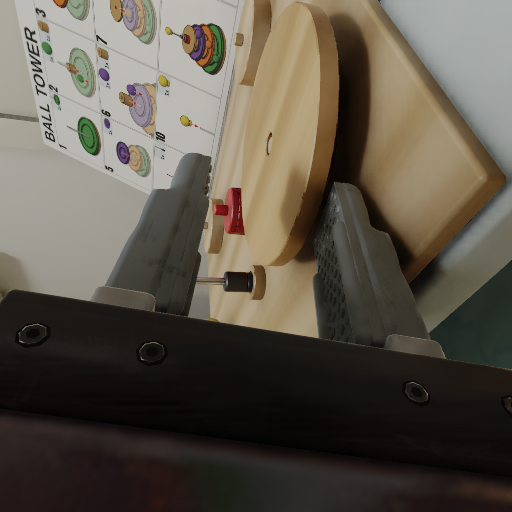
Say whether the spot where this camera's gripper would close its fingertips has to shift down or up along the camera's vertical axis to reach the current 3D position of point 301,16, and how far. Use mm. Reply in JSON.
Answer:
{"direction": "up", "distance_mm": 74}

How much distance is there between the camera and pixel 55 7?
480 mm

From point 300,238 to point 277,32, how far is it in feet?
0.342

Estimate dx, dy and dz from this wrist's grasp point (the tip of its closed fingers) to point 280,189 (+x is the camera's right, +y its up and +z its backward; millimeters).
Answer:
(7, 8, -20)

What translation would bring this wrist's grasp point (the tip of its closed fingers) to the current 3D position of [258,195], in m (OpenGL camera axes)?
(-0.002, 0.011, -0.056)

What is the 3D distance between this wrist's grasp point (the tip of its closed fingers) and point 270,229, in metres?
0.033

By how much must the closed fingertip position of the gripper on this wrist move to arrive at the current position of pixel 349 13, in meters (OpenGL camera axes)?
(0.035, 0.080, -0.013)

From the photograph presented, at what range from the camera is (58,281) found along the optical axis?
1.092 meters

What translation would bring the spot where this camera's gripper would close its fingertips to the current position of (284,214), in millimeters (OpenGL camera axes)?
(8, -4, -13)

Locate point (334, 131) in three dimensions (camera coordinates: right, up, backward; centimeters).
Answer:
(2.8, 4.4, -13.9)

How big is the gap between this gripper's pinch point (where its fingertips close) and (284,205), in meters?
0.016

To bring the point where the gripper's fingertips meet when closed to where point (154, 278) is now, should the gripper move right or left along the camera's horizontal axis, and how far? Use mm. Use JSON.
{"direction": "left", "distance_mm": 26}

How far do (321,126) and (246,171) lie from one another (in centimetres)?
10.5

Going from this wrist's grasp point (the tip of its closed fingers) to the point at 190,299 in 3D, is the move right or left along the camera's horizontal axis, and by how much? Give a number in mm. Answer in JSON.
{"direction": "left", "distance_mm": 23}

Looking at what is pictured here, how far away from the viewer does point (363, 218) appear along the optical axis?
0.418ft

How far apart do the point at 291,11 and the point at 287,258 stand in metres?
0.106

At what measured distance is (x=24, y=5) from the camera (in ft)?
1.624

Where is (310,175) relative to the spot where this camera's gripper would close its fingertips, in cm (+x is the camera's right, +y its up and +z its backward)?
(1.6, 0.8, 1.0)

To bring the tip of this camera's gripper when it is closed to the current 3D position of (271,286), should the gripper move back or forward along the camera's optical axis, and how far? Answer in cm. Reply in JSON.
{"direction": "forward", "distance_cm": 10.0}

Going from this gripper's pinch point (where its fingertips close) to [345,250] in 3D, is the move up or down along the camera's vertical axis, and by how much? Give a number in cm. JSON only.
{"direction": "down", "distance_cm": 2.0}
